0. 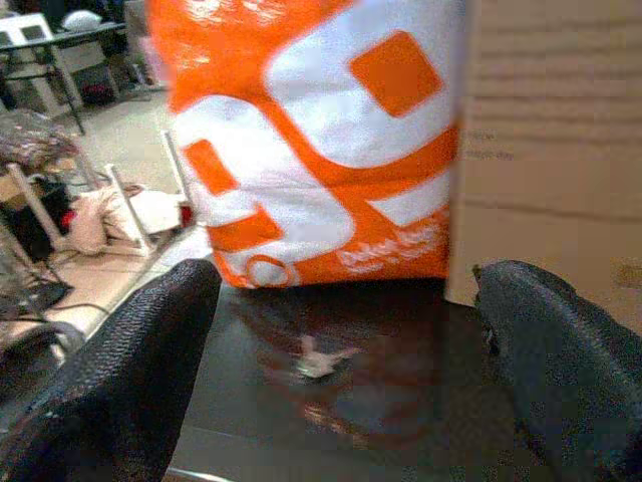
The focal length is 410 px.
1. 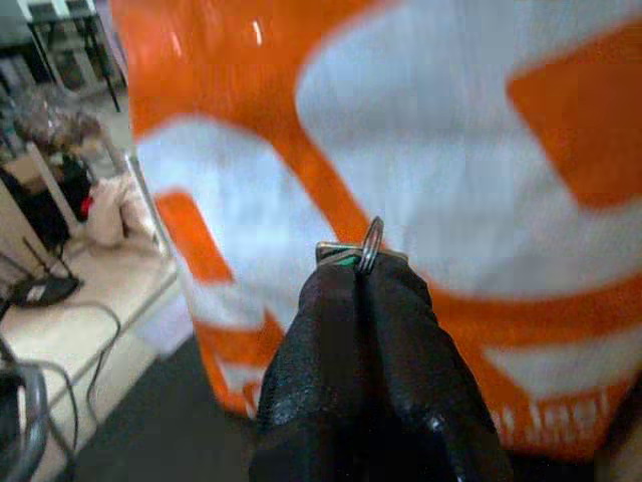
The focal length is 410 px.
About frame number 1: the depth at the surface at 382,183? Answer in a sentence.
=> In camera coordinates, the surface at 382,183 has a depth of 6.0 inches.
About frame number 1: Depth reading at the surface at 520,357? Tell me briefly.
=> The depth of the surface at 520,357 is 7.1 inches.
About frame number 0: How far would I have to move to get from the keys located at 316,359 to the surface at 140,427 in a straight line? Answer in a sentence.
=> The keys located at 316,359 and the surface at 140,427 sit about 12.7 inches from each other.
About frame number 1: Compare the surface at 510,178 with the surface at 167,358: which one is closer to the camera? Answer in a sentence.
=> Comparing how far the surface at 510,178 and the surface at 167,358 are from the camera, the nearer is the surface at 510,178.
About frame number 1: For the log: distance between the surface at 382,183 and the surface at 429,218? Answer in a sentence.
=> The 3D distance between the surface at 382,183 and the surface at 429,218 comes to 0.9 inches.
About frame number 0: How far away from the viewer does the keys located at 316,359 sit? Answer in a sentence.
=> The estimated depth of the keys located at 316,359 from the camera is 14.8 inches.
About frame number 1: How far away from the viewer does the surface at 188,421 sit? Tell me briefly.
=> The surface at 188,421 is at a depth of 12.0 inches.
